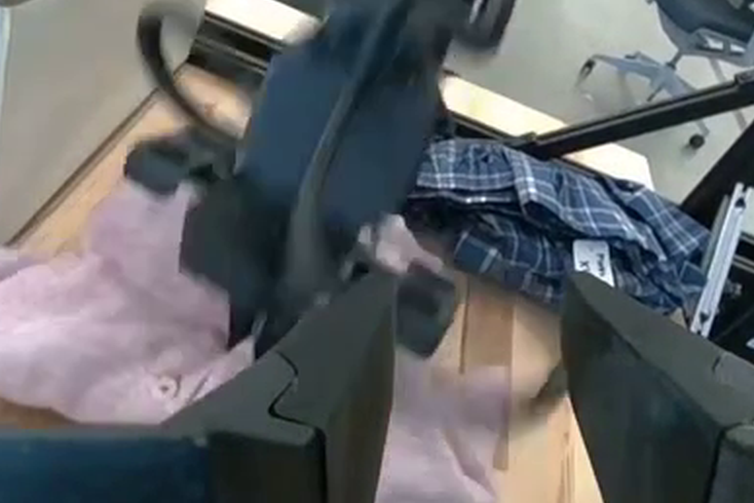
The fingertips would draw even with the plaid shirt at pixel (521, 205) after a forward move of 38 cm.
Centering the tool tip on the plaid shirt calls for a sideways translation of 6 cm right.
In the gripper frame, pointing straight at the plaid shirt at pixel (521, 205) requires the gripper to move down.
